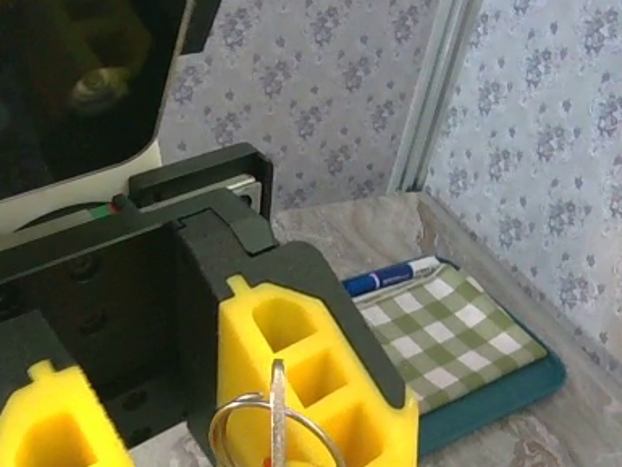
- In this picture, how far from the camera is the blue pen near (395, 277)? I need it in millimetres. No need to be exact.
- It's about 744 millimetres away.
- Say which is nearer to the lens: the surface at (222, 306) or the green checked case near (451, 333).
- The surface at (222, 306) is closer.
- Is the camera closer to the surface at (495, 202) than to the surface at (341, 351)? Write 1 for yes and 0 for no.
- 0
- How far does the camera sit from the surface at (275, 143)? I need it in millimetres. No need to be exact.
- It's about 855 millimetres away.
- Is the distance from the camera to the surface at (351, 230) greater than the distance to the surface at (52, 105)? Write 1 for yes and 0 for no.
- 1
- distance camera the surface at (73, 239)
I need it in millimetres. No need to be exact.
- Roughly 121 millimetres from the viewpoint.
